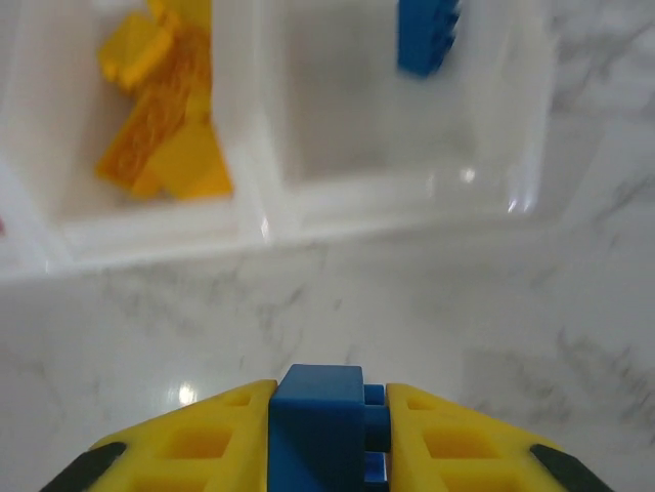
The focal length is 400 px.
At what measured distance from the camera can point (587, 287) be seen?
0.19m

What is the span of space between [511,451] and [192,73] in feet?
0.86

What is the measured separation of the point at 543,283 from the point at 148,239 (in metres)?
0.20

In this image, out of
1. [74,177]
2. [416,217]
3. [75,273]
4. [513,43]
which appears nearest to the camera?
[513,43]

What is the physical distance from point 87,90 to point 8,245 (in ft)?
0.33

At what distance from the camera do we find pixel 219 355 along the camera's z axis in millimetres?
214

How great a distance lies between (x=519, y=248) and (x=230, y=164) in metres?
0.15

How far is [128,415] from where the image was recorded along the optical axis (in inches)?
8.41

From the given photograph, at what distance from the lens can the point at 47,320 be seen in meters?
0.24

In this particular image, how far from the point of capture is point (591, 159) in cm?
20.8

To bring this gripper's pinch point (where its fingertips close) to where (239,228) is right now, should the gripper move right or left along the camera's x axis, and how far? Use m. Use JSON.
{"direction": "left", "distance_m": 0.042}

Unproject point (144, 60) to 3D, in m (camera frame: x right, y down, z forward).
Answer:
(-0.110, -0.114, 0.242)

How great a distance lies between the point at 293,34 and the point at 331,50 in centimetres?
2.9

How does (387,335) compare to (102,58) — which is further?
(102,58)

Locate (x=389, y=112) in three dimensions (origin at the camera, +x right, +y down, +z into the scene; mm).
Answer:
(36, -80, 235)

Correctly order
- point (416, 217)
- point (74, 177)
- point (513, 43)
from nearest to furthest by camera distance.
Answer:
point (513, 43) < point (416, 217) < point (74, 177)

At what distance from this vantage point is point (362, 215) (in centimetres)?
18.5

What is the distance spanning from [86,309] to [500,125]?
0.24 m

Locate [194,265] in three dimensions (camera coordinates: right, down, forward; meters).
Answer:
(-0.076, 0.010, 0.232)

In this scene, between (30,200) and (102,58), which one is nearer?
(30,200)

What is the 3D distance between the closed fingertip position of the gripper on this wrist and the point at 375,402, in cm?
1.2

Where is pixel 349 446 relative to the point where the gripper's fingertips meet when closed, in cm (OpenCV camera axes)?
(0.4, 0.4, -1.2)

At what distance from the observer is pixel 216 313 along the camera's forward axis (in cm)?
22.1

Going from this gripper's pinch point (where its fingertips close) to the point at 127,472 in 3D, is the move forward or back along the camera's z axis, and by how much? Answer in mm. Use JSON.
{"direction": "back", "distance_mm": 36}

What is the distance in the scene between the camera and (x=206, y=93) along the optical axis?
22.4cm

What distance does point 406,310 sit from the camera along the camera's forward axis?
0.20 meters
